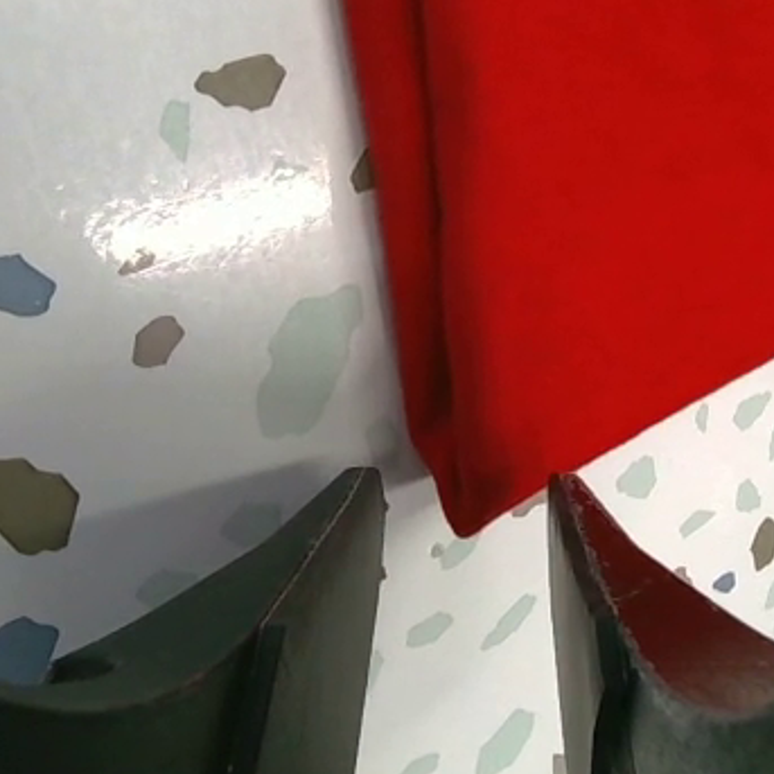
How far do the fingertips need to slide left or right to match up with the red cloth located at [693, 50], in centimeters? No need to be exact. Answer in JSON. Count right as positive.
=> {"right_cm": 4}
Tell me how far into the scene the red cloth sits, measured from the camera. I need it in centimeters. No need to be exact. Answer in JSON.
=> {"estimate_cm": 17}
